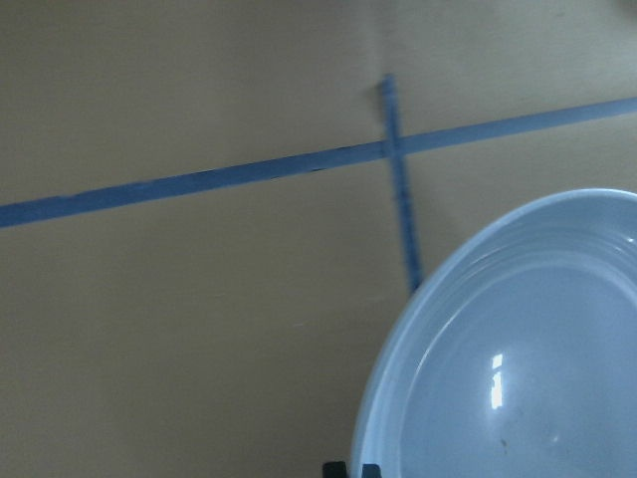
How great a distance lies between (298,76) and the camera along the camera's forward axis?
0.241 m

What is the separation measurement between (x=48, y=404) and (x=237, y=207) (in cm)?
12.3

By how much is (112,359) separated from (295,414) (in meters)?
0.092

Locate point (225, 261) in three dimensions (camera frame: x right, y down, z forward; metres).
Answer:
(-0.046, 0.010, 0.229)

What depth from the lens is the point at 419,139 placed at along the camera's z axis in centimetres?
25.8

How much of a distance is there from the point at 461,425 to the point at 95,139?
0.203m

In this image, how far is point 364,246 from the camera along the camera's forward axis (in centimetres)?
25.0

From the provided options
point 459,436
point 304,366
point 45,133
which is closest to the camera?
point 459,436

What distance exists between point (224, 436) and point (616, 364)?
18.5cm

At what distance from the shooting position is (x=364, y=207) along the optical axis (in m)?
0.250

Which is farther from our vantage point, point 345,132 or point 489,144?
point 489,144

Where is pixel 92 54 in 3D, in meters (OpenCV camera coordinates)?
(-0.105, -0.087, 0.214)

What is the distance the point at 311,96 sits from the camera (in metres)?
0.243

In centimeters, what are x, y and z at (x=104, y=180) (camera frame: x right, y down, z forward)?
(-9.9, -2.8, 21.4)

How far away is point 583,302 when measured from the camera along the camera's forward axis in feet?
0.669

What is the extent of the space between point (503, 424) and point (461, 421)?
0.065ft

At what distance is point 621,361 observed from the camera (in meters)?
0.206

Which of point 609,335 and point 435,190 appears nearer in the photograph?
point 609,335

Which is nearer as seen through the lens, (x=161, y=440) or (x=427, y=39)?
(x=161, y=440)

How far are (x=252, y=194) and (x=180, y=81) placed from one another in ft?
0.211

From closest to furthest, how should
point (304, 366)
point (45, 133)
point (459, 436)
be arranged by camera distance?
point (459, 436) < point (45, 133) < point (304, 366)

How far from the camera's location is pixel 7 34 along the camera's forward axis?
0.671 ft

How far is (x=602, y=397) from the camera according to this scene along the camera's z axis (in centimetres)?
20.4
